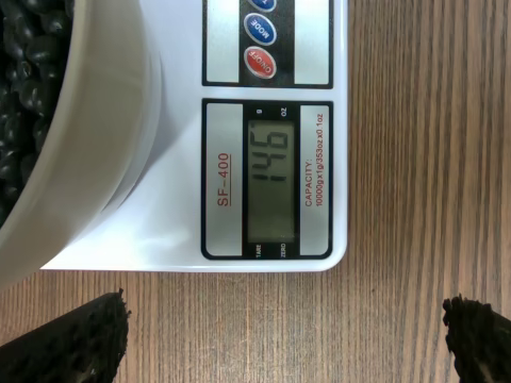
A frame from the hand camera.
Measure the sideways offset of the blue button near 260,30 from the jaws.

Left 1.5 centimeters.

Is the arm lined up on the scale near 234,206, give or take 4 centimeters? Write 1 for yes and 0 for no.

1

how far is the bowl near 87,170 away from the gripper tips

Around 6.6 centimeters.

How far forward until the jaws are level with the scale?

Around 5.8 centimeters.

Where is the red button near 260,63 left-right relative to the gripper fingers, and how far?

Left 1.5 centimeters.

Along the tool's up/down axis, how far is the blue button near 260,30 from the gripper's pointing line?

Up 7.0 centimeters.

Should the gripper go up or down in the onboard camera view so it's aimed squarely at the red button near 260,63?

Up.

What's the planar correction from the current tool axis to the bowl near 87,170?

Left 5.3 centimeters and up 3.8 centimeters.

